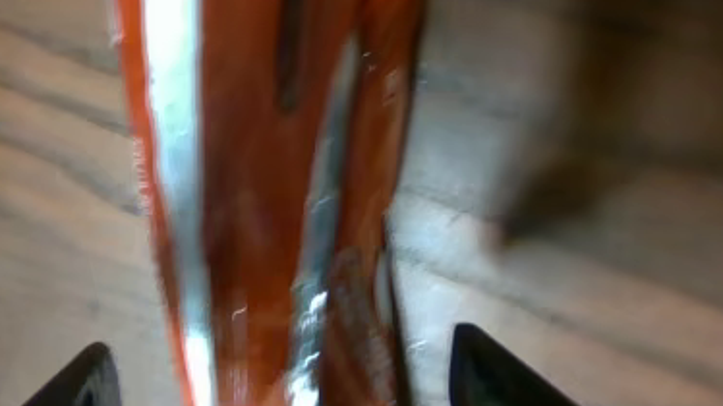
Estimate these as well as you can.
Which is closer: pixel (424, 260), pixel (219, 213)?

pixel (219, 213)

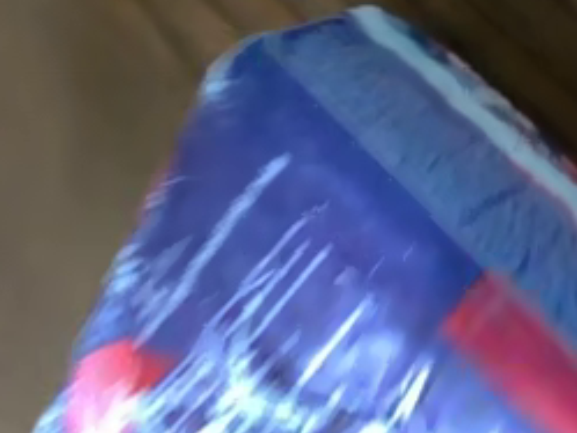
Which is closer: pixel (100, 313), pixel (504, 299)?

pixel (504, 299)

